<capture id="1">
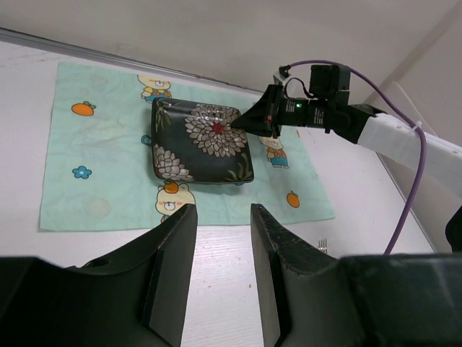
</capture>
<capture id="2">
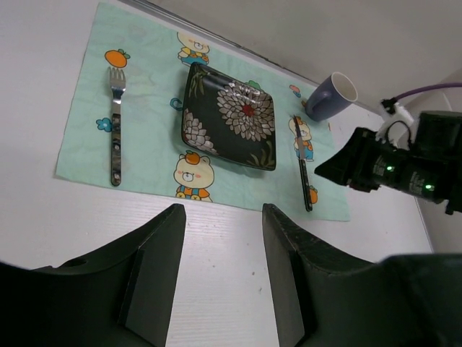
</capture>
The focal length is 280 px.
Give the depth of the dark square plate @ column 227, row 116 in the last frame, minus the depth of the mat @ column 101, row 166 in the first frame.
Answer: 8.3 cm
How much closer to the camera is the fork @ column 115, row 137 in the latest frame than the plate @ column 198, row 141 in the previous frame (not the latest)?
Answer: 15.2 cm
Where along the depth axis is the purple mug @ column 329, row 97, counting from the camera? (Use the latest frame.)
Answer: 62.0 cm
